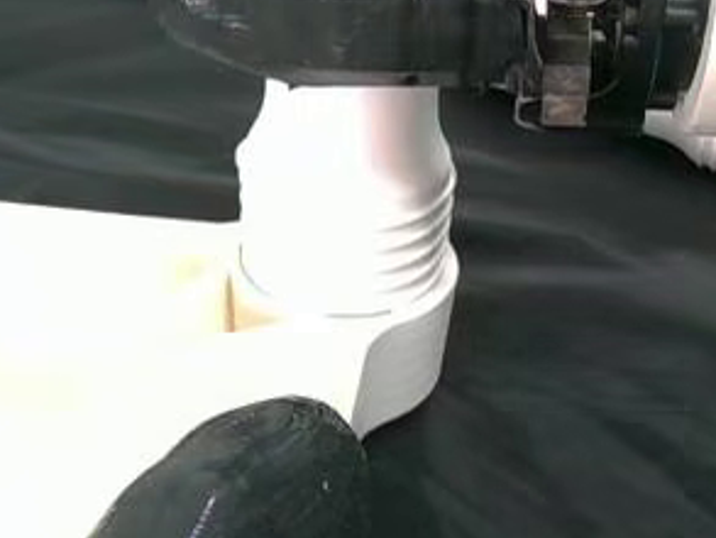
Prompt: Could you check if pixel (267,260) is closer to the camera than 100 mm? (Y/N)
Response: N

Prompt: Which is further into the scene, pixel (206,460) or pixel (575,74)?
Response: pixel (575,74)

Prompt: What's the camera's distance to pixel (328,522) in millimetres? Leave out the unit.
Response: 90

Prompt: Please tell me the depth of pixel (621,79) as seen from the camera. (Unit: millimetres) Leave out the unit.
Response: 177

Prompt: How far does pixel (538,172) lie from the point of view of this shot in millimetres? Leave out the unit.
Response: 398

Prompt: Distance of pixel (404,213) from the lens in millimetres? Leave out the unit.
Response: 262

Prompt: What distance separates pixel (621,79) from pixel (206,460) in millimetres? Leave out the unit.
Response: 122

